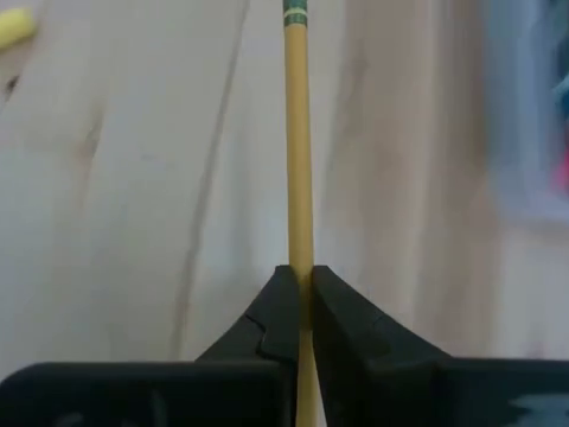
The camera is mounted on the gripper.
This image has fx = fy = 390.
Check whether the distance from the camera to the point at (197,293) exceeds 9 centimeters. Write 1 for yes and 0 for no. 1
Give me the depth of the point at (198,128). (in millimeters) 148 millimeters
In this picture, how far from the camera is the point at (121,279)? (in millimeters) 131 millimeters
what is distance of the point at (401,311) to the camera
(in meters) 0.156 meters
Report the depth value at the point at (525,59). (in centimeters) 19.4 centimeters
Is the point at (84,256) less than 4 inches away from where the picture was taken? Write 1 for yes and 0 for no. 0
